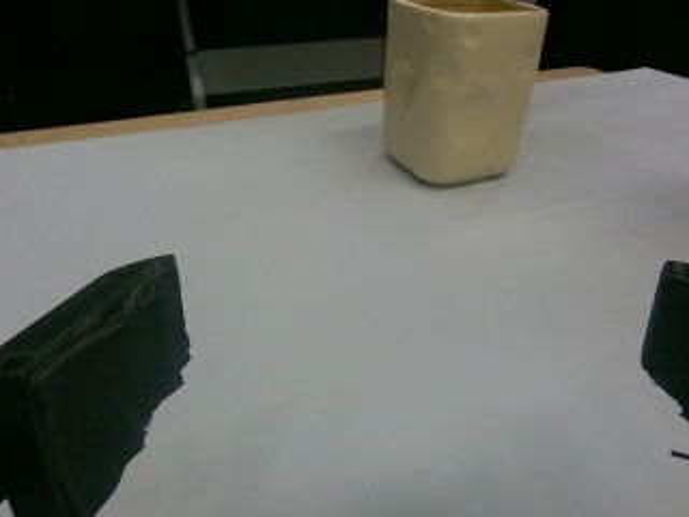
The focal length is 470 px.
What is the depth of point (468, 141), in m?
0.306
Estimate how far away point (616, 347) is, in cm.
21.1
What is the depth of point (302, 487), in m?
0.154
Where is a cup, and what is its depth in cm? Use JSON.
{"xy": [463, 44], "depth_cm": 26.8}
